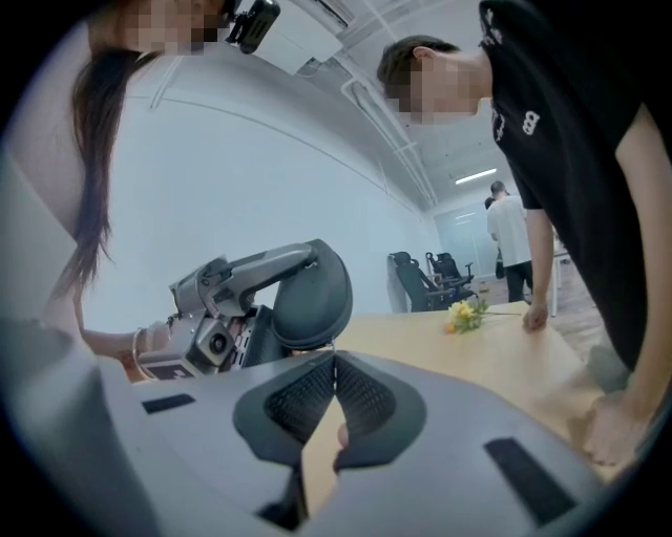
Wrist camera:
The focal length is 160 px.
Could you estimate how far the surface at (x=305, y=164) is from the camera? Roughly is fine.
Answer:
The surface at (x=305, y=164) sits about 104 centimeters away.
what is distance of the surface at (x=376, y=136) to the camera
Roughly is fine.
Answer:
I'd say 214 centimeters.
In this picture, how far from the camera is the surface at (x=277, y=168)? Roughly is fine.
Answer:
Looks like 86 centimeters.
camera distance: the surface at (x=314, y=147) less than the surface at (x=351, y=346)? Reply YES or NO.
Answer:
NO
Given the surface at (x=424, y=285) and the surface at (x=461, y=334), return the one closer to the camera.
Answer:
The surface at (x=461, y=334).
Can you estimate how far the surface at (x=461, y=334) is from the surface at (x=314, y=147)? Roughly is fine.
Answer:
It's about 159 centimeters.
